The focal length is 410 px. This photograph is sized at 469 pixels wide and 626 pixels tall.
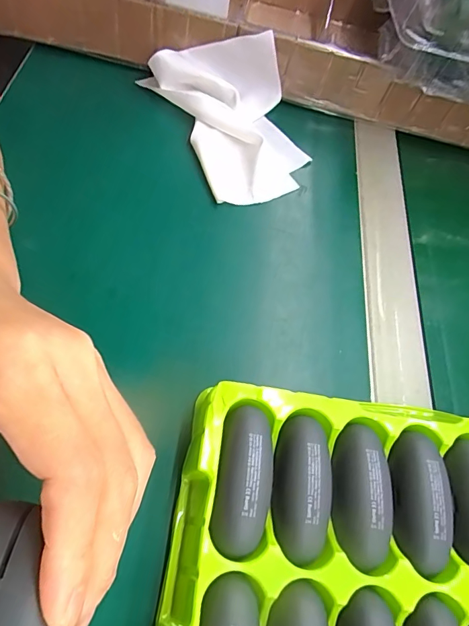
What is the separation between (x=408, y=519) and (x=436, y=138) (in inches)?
13.07

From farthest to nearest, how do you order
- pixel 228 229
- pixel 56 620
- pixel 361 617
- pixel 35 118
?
1. pixel 35 118
2. pixel 228 229
3. pixel 361 617
4. pixel 56 620

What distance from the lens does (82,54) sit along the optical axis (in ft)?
1.19

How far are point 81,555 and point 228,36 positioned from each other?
14.52 inches

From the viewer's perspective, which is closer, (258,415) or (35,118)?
(258,415)

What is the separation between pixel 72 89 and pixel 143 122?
0.227 feet

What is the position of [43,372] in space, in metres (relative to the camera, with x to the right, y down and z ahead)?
(-0.060, 0.019, 0.128)

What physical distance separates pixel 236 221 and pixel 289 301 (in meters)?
0.08

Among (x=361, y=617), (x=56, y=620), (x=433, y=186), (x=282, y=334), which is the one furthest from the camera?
(x=433, y=186)

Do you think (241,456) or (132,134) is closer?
(241,456)

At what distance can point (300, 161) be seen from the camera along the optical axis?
1.109 feet

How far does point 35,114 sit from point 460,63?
0.33m

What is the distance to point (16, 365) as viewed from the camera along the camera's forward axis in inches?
4.90

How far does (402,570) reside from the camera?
18.8 cm

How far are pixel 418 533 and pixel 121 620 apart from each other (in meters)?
0.14

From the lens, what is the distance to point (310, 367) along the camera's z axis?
256 millimetres

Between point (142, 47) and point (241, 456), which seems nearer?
point (241, 456)

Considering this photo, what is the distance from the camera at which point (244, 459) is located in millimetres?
189

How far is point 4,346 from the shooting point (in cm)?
12.5

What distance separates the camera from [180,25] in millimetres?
337

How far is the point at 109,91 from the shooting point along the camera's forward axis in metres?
0.36

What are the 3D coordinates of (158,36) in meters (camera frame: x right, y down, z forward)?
(-0.066, -0.240, 0.356)

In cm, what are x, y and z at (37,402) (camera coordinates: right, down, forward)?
(-5.9, 2.7, 12.3)
